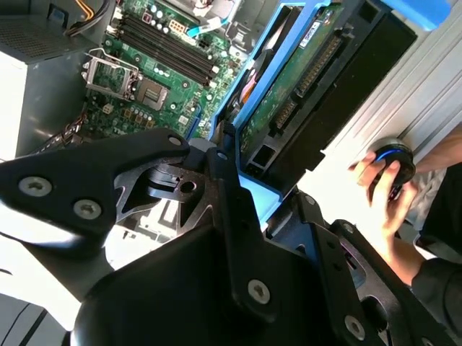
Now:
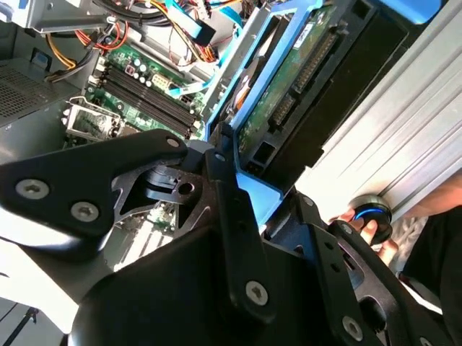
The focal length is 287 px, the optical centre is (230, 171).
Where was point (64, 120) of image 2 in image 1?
[84, 73]
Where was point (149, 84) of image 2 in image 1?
[166, 31]
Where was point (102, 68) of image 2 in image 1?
[120, 16]
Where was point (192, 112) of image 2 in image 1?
[210, 57]
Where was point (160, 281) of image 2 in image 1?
on the gripper
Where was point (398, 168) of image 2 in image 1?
[417, 106]
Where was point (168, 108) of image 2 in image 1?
[186, 56]
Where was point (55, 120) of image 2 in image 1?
[75, 74]
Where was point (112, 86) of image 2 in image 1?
[129, 36]
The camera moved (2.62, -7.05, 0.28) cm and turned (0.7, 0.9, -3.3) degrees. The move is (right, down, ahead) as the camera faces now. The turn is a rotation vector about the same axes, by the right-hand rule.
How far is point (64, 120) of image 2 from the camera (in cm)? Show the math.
In image 1: (84, 73)
Lens distortion: small
Corrected for the turn = (84, 73) rotated by (-0.7, -0.9, 3.3) degrees = (85, 68)
Parallax in y = 68 − 120 = -52 px
Pixels from centre = 68 − 171 = -103 px
Depth = (focal length × move down − pixels from centre × move ahead) / parallax = (287 × (-7.05) − (-103) × 0.28) / (-52) = (-2023.35 − (-28.84)) / (-52) = -1994.51 / (-52) = 38.4 cm
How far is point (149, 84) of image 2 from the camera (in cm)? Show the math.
In image 1: (166, 31)
Lens distortion: small
Corrected for the turn = (166, 31) rotated by (-0.7, -0.9, 3.3) degrees = (170, 31)
Parallax in y = 31 − 84 = -53 px
Pixels from centre = 31 − 171 = -140 px
Depth = (focal length × move down − pixels from centre × move ahead) / parallax = (287 × (-7.05) − (-140) × 0.28) / (-53) = (-2023.35 − (-39.2)) / (-53) = -1984.15 / (-53) = 37.4 cm
